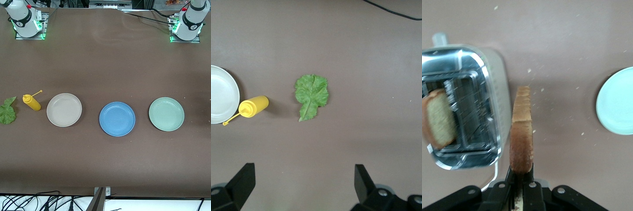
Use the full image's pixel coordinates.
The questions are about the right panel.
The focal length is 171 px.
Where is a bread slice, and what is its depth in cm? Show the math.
Position in the image: (521, 132)
Edges: (510, 130), (532, 130)
Apparent size = 532 - 510 = 22 px
Physical size: about 1.8 cm
Distance from the camera = focal length * physical size / apparent size = 171 * 1.8 / 22 = 14.0 cm
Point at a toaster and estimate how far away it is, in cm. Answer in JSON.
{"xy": [456, 110], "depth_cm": 32.3}
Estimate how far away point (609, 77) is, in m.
0.479
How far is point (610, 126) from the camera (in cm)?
50.7
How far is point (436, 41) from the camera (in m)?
0.332
